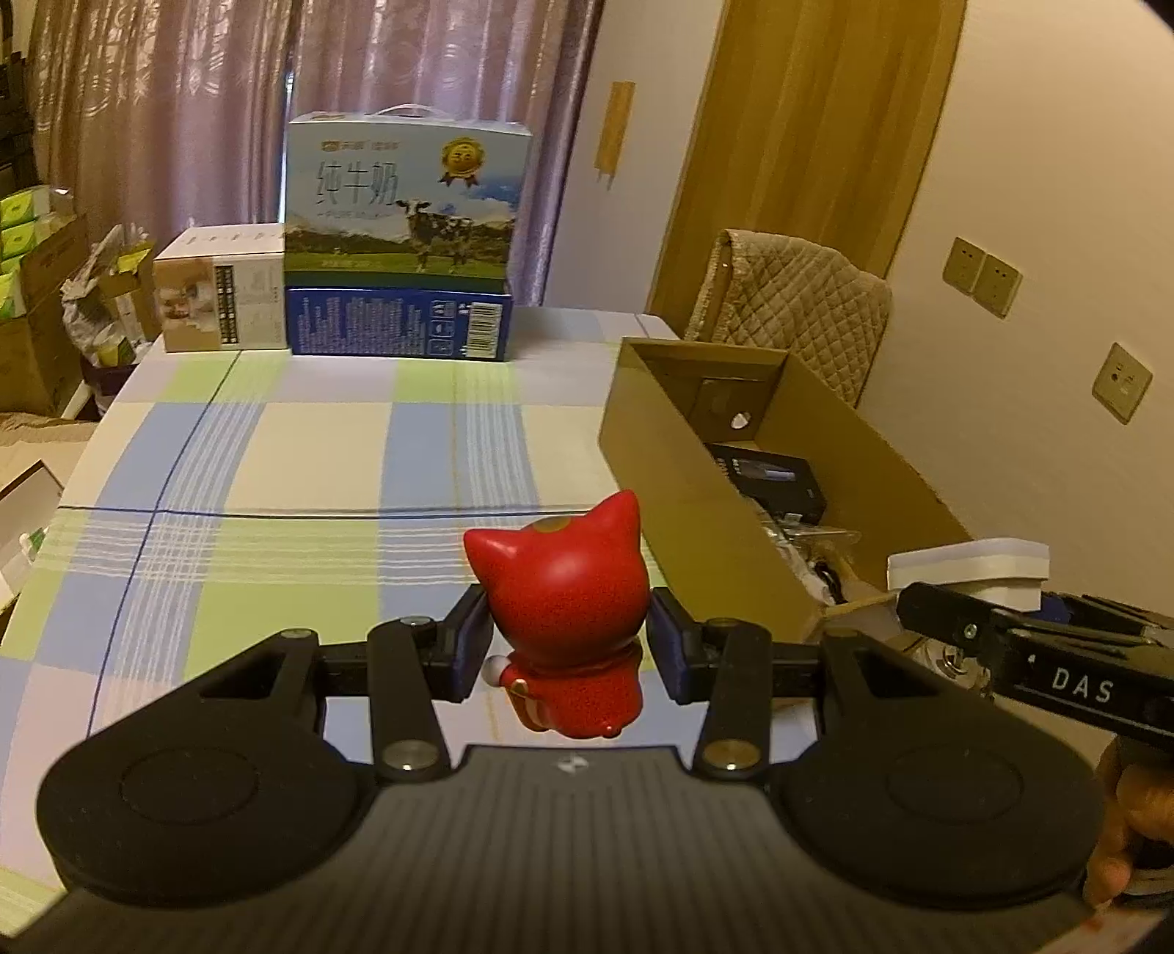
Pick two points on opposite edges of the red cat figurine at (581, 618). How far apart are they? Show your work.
True span ≈ 3.6 cm
Edge pixels: (500, 631), (646, 609)
Apparent span = √((646 - 500)² + (631 - 609)²) = 148 px
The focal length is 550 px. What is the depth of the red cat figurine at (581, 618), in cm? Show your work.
Depth = focal length · true span / apparent span = 550 · 3.6 / 148 = 13.4 cm
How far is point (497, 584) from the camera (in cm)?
13.0
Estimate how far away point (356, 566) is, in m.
0.395
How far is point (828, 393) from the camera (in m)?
0.513
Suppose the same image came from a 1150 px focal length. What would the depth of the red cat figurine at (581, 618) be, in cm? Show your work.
Depth = focal length · true span / apparent span = 1150 · 3.6 / 148 = 28.0 cm
